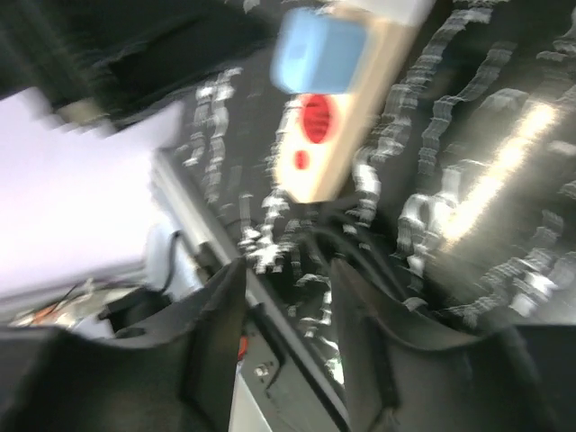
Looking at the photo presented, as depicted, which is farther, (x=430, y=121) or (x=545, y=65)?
(x=430, y=121)

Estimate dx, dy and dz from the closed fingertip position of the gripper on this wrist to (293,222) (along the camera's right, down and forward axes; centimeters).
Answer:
(0.4, -1.7, 19.2)

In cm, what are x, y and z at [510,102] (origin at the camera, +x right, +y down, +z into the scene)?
(11.6, -6.3, 18.5)

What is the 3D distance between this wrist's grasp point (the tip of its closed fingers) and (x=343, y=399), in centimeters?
5.9

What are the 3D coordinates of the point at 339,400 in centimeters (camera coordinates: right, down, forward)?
(4.5, 17.1, 33.1)

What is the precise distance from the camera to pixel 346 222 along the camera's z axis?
0.275m

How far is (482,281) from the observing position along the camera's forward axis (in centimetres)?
21.1

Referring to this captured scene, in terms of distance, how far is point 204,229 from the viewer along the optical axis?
0.498 metres

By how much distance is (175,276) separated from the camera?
0.606 meters

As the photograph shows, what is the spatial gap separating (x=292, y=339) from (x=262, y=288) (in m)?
0.068

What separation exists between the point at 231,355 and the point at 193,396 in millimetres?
38

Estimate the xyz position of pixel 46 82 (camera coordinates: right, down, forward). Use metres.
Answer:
(-0.090, -0.050, 0.128)

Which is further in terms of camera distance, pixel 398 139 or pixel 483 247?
pixel 398 139

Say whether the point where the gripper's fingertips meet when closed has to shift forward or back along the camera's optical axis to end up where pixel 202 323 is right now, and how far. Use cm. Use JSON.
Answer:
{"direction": "back", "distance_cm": 6.9}

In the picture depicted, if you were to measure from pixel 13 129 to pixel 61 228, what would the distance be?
19.8 cm

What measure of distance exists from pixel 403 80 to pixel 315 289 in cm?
19.4

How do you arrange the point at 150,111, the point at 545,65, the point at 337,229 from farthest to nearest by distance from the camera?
the point at 337,229, the point at 545,65, the point at 150,111

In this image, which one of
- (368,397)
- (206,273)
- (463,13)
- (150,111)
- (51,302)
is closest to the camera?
(368,397)

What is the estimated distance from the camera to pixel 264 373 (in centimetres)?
41.8

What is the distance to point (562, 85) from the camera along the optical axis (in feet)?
0.550

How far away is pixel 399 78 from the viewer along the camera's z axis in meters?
0.233

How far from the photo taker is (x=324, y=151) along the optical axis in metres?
0.255

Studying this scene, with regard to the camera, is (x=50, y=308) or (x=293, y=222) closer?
(x=293, y=222)

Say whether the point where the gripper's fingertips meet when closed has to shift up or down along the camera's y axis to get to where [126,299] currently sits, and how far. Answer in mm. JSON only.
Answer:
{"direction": "down", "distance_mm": 63}

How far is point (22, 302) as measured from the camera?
2.052 ft

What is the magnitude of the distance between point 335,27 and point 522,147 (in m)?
0.119

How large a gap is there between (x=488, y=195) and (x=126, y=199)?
2.003ft
